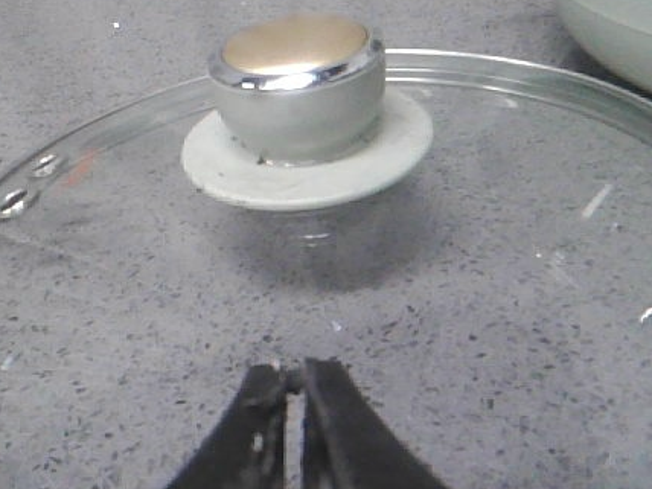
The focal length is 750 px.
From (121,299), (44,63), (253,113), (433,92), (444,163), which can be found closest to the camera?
(253,113)

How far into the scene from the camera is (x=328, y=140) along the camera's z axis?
0.191m

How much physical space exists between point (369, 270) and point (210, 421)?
0.065 metres

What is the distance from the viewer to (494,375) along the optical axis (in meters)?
0.178

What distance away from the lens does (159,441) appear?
172 millimetres

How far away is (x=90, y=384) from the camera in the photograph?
189 millimetres

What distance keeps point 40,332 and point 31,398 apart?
0.025m

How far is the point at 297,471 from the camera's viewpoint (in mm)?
108

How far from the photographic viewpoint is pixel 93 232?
0.248 m

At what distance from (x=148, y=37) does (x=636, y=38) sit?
25.8 centimetres

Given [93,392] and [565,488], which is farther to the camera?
[93,392]

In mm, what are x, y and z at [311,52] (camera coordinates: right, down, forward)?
(-4, -49, 191)

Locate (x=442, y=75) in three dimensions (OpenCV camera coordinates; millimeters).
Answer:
(48, -70, 313)

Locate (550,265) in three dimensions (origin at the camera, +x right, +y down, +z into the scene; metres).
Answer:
(0.061, 0.006, 0.208)

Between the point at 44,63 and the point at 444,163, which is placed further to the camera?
the point at 44,63

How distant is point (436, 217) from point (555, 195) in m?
0.037

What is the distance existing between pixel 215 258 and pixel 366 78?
0.245 feet

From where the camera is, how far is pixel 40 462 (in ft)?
0.559

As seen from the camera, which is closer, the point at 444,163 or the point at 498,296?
the point at 498,296

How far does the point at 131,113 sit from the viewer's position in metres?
0.323

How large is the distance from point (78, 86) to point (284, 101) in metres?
0.210

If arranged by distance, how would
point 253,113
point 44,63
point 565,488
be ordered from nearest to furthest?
point 565,488, point 253,113, point 44,63

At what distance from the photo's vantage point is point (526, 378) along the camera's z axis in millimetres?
176
